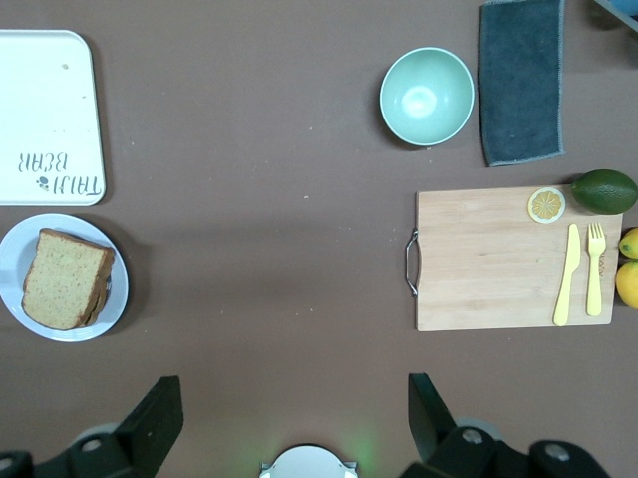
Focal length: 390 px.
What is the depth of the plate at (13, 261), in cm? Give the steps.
Real span ≈ 22.2 cm
Opposite edges: (64, 214), (64, 341)
Apparent span = 341 − 214 = 127 px
Depth = focal length × real span ÷ apparent span = 390 × 22.2 ÷ 127 = 68.2 cm
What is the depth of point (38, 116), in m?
0.612
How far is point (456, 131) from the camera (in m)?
0.556
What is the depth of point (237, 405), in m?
0.712
